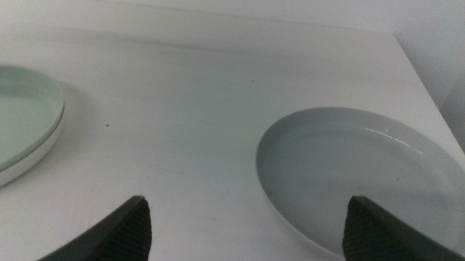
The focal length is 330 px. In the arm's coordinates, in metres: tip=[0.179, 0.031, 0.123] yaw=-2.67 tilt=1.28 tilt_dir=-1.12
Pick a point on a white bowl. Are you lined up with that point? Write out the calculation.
White bowl: pixel (27, 163)
Spot straight below the gripper: below the picture
Gap right in the picture ~ -0.180 m
Gap up in the picture ~ 0.134 m
Picture right, in the arm's axes = (cos(yaw), sin(yaw)) = (cos(-2.67), sin(-2.67)) = (-0.891, -0.454)
Picture up, in the arm's axes = (-sin(yaw), cos(yaw)) = (0.454, -0.891)
Move = gap right * picture right + gap up * picture up = -0.180 * (-0.891, -0.454) + 0.134 * (0.454, -0.891) = (0.221, -0.038) m
New position = tip + move = (0.179, 0.031) + (0.221, -0.038) = (0.400, -0.007) m
Distance to move = sqrt(0.221**2 + (-0.038)**2) = 0.224 m
Lined up (within 0.02 m)? 0.224 >= 0.02, so no
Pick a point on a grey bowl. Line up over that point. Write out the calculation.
Grey bowl: pixel (363, 170)
Spot straight below the gripper: below the picture
Gap right in the picture ~ 0.121 m
Gap up in the picture ~ 0.147 m
Picture right, in the arm's axes = (cos(yaw), sin(yaw)) = (cos(-2.67), sin(-2.67)) = (-0.891, -0.454)
Picture up, in the arm's axes = (-sin(yaw), cos(yaw)) = (0.454, -0.891)
Move = gap right * picture right + gap up * picture up = 0.121 * (-0.891, -0.454) + 0.147 * (0.454, -0.891) = (-0.041, -0.186) m
New position = tip + move = (0.179, 0.031) + (-0.041, -0.186) = (0.138, -0.155) m
Distance to move = sqrt((-0.041)**2 + (-0.186)**2) = 0.190 m
Lined up to begin with (within 0.02 m)? 0.190 >= 0.02, so no
